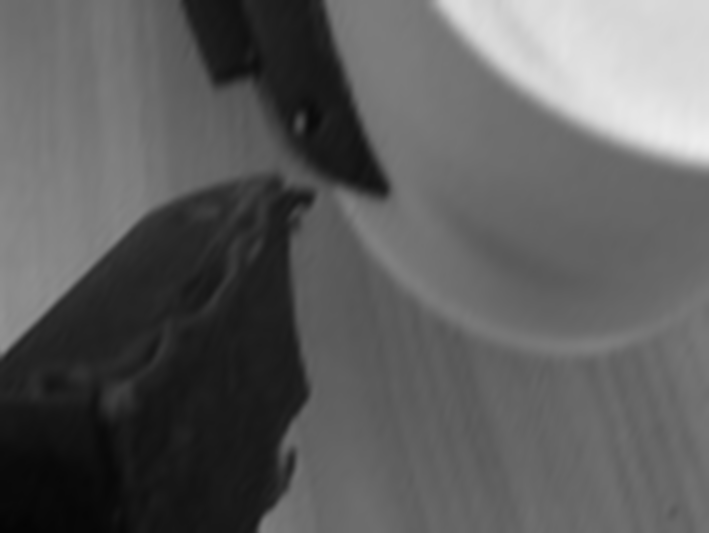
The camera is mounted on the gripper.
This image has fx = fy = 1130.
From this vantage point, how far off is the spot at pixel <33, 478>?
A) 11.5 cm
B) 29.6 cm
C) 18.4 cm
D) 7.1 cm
D

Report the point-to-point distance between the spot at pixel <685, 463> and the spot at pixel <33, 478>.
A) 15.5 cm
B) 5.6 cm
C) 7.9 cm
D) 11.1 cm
A

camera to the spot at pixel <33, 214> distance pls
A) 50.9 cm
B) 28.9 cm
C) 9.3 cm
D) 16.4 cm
B

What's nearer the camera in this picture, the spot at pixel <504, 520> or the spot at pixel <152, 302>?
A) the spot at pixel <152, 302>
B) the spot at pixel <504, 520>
A

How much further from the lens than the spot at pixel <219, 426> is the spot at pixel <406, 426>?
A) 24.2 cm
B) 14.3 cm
B

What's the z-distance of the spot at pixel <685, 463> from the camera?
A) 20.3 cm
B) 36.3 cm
A

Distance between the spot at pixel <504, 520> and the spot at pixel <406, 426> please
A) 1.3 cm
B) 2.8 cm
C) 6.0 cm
B

